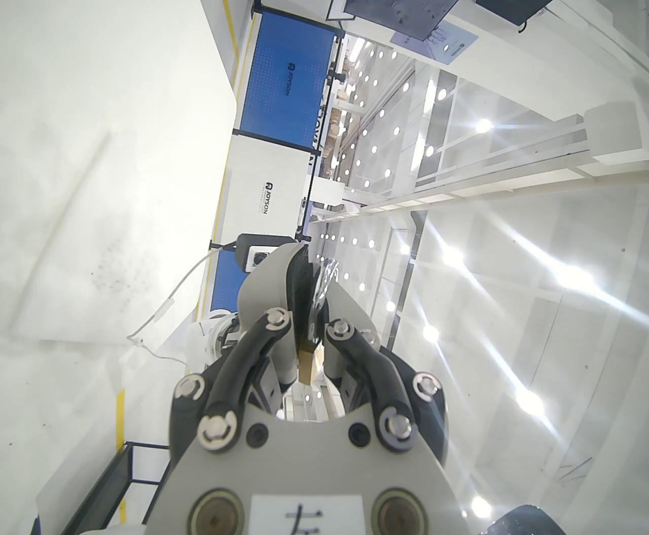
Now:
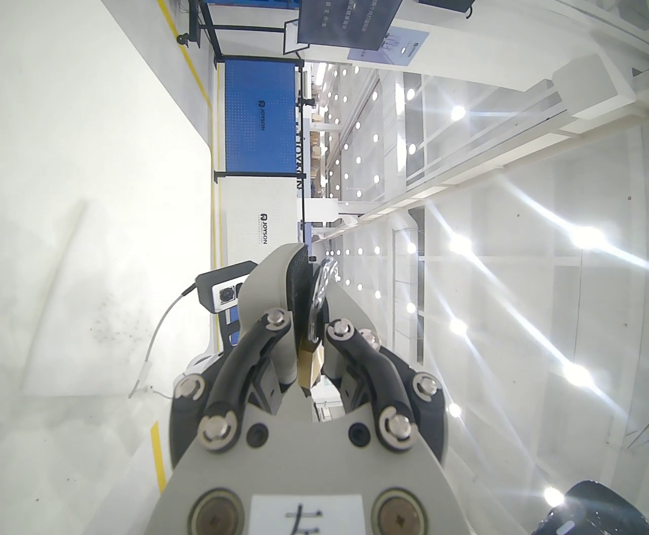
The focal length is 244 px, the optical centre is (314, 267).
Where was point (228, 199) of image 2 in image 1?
[236, 159]
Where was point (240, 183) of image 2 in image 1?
[252, 145]
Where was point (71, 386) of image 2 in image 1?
[62, 331]
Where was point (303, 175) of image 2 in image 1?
[317, 152]
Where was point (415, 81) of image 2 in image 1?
[449, 82]
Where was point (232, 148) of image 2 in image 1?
[251, 107]
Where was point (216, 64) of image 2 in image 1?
[253, 13]
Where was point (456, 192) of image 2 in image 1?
[461, 205]
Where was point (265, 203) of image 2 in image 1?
[273, 172]
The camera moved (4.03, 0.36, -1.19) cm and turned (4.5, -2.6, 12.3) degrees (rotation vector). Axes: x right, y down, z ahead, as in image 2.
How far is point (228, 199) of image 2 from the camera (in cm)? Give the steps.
Same point in image 1: (236, 159)
Lens distortion: small
Without the rotation = (236, 159) rotated by (-4.5, 2.6, -12.3) degrees = (232, 199)
Shift in x = 232 - 228 = 4 px, too small to triangulate
Estimated depth ≈ 323.7 cm
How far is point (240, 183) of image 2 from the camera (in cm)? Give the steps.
Same point in image 1: (252, 145)
Lens distortion: small
Without the rotation = (252, 145) rotated by (-4.5, 2.6, -12.3) degrees = (244, 183)
Shift in x = 244 - 240 = 4 px, too small to triangulate
Estimated depth ≈ 323.0 cm
